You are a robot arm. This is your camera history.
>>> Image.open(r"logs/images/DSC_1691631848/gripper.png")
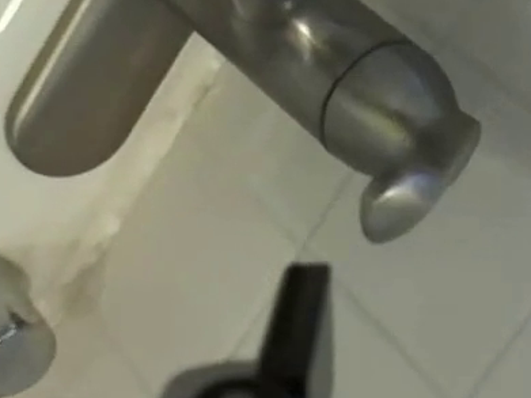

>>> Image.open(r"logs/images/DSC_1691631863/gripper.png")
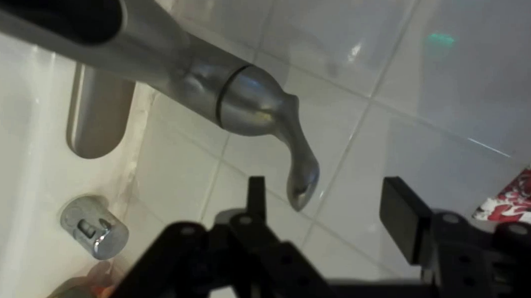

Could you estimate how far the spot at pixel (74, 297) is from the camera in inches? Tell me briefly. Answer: 16.9 inches or so.
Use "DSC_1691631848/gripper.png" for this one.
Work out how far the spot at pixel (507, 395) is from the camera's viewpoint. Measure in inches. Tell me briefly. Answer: Maybe 14.8 inches.
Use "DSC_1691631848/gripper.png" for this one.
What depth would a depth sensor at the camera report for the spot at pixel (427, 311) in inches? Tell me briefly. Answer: The spot at pixel (427, 311) sits about 16.1 inches away.
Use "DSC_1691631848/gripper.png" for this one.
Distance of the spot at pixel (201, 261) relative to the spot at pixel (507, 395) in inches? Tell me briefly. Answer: I'd say 7.3 inches.
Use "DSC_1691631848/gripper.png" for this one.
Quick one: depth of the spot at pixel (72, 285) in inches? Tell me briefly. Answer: About 22.0 inches from the camera.
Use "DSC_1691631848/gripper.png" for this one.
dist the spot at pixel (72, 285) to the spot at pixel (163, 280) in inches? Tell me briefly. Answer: Roughly 2.5 inches in a straight line.
